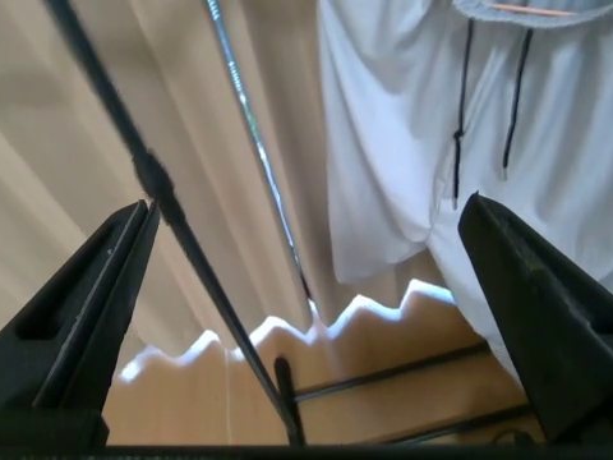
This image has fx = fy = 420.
| the spot at (226,194) camera range | 34.2 inches. |
| the spot at (240,285) to the spot at (36,184) depth separation | 13.7 inches. |
| dist the spot at (226,194) to the spot at (410,53) | 19.6 inches. |
| the spot at (594,67)/the spot at (410,53) closer to camera | The spot at (594,67). |
| the spot at (302,242) or the spot at (454,101) in front | The spot at (454,101). |
| range the spot at (36,184) to the spot at (454,101) | 27.4 inches. |
